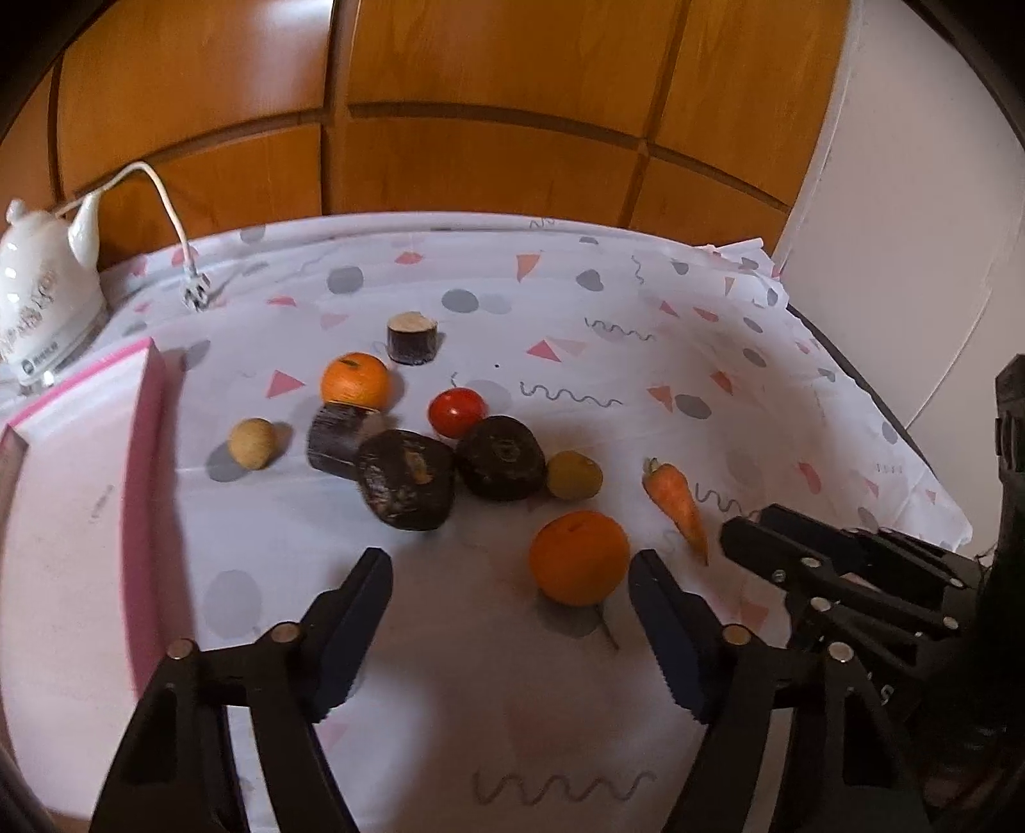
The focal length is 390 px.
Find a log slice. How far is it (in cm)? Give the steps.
Position in the image: (412, 336)
Edges: (386, 338), (440, 338)
Apparent size = 440 - 386 = 54 px
Real size ≈ 3.6 cm
Distance from the camera = focal length · real size / apparent size = 390 · 3.6 / 54 = 26.0 cm
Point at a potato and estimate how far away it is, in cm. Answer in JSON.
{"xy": [254, 442], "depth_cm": 16.4}
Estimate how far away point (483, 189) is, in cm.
39.5
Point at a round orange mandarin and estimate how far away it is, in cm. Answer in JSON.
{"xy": [578, 556], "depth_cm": 14.3}
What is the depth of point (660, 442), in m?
0.24
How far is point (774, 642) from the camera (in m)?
0.15
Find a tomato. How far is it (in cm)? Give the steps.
Position in the image: (457, 412)
Edges: (433, 429), (477, 393)
Apparent size = √((477 - 433)² + (429 - 393)²) = 57 px
Real size ≈ 3.0 cm
Distance from the camera = focal length · real size / apparent size = 390 · 3.0 / 57 = 20.5 cm
